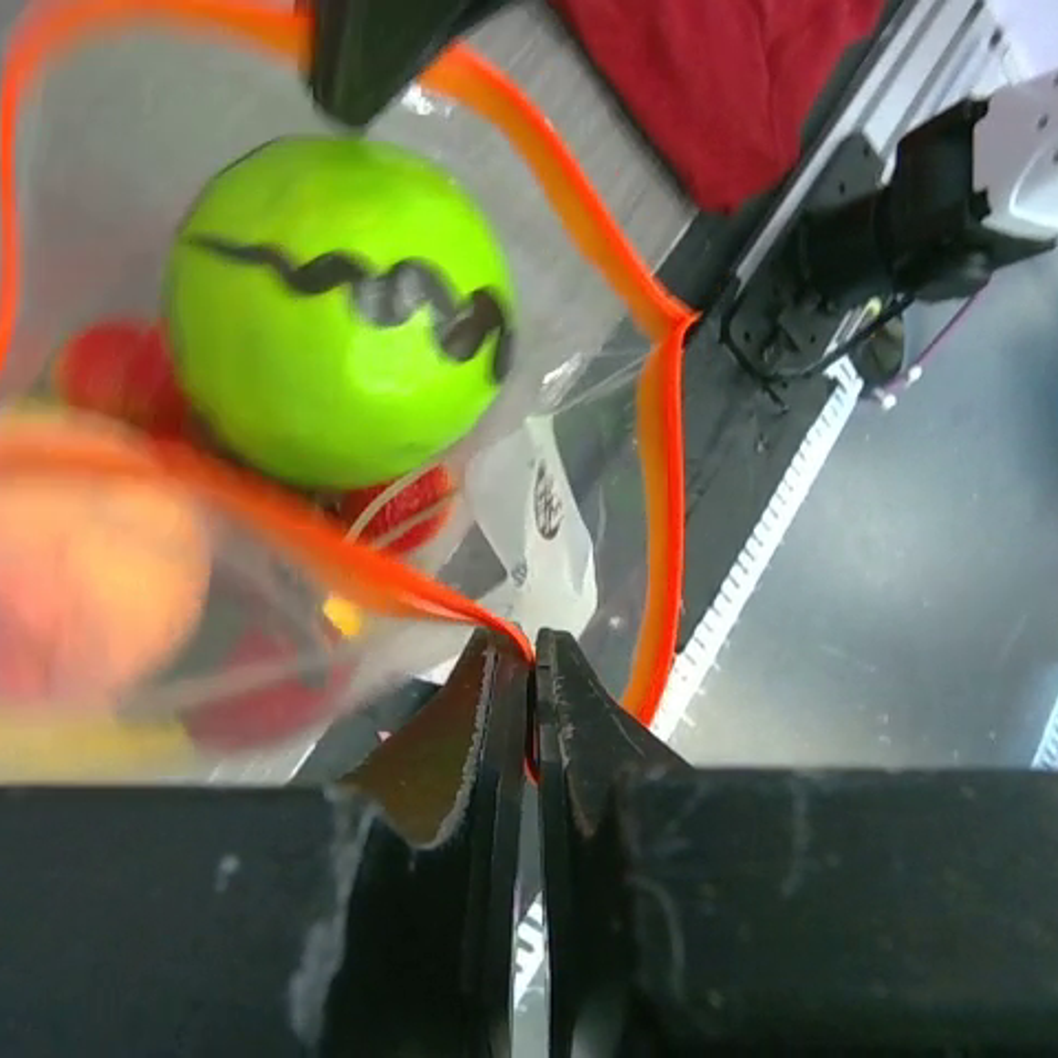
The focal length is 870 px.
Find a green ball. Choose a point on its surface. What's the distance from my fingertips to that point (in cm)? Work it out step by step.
Where the fingertips would meet: pixel (526, 640), depth ≈ 14.9 cm
Green ball: pixel (340, 298), depth ≈ 17.3 cm
Ahead = object depth - fingertip depth = 17.3 - 14.9 = 2.4 cm
Right of the fingertips ≈ -3.8 cm
Down from the fingertips ≈ -6.5 cm
Distance = √(ahead² + right² + down²) = √(2.4² + (-3.8)² + (-6.5)²) = 7.9 cm
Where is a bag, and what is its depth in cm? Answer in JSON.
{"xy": [144, 605], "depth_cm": 18.9}
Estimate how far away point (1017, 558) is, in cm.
68.2
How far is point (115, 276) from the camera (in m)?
0.34
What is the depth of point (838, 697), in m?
0.57
